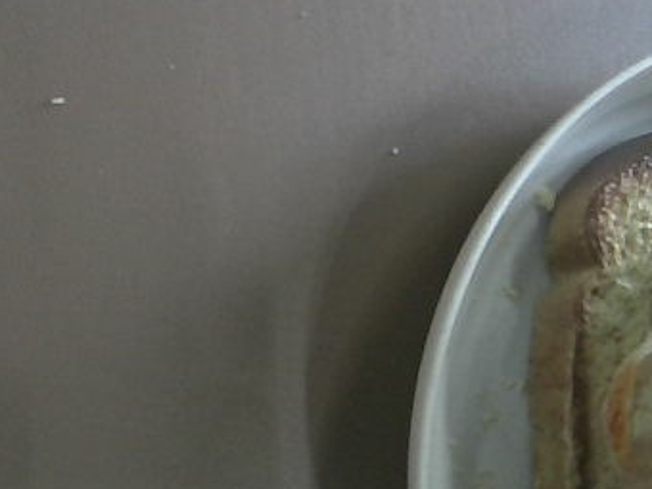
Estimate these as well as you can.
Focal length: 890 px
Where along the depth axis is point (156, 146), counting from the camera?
17.4 cm
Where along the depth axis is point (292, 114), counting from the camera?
18.4 cm
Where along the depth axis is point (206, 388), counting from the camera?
18.0 cm
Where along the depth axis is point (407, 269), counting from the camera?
19.7 cm
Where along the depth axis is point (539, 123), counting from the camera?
20.9 cm
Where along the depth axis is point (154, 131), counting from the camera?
17.3 cm
